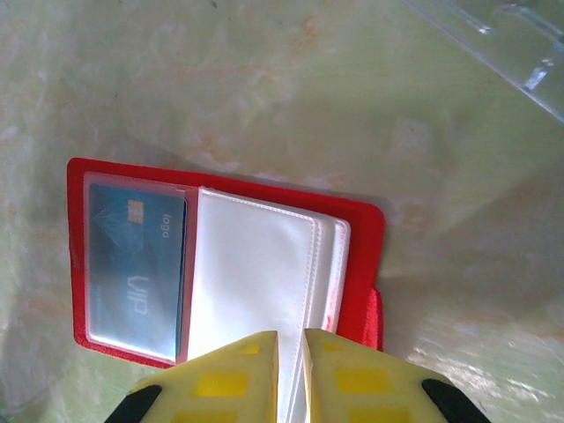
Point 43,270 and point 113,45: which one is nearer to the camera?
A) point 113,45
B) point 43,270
A
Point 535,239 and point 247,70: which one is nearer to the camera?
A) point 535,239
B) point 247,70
A
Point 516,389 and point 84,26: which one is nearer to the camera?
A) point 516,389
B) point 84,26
A
